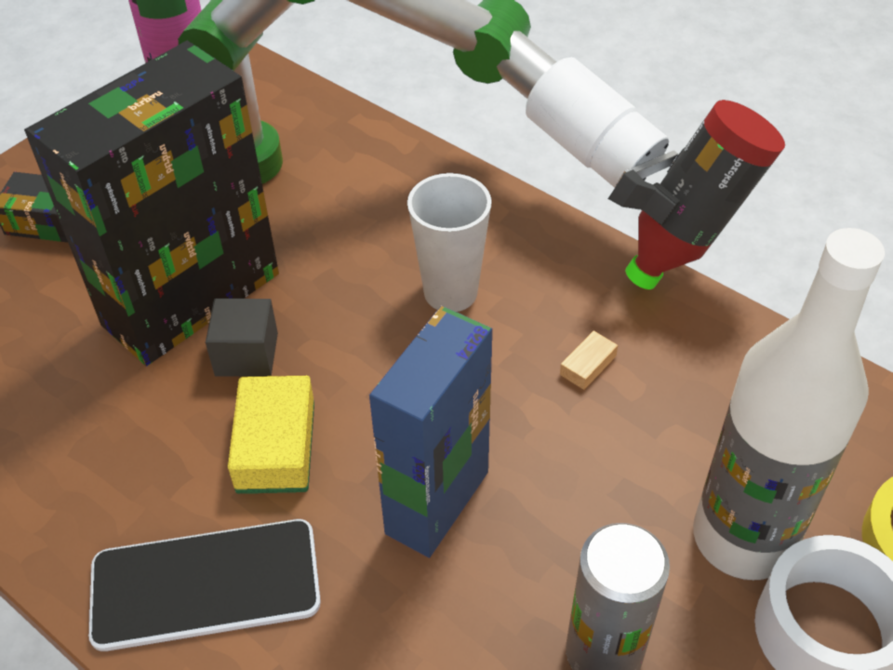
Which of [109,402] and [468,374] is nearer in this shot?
[468,374]

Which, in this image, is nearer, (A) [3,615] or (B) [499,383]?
(B) [499,383]

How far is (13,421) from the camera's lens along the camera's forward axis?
35.03 inches

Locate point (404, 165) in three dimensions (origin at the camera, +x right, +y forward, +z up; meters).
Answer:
(-0.042, 1.082, 0.167)

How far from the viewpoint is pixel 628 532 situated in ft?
2.183

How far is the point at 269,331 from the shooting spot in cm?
90.3

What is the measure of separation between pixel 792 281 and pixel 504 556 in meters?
1.539

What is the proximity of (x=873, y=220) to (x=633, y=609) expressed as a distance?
1.858 m

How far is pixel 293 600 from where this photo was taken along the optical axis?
0.776 metres

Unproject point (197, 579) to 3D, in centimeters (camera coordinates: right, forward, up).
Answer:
(-17.8, 78.8, -17.5)

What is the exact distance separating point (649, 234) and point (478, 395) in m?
0.252

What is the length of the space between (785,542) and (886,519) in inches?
3.77

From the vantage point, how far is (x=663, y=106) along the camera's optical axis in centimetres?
253.4

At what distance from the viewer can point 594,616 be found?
66.8 centimetres

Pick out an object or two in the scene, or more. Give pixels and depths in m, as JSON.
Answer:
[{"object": "phone", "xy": [203, 584], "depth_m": 0.785}, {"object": "block", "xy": [588, 360], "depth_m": 0.903}]

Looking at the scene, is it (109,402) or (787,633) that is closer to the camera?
(787,633)

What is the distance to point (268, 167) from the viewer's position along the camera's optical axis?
41.50 inches

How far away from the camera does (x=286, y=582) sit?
0.786m
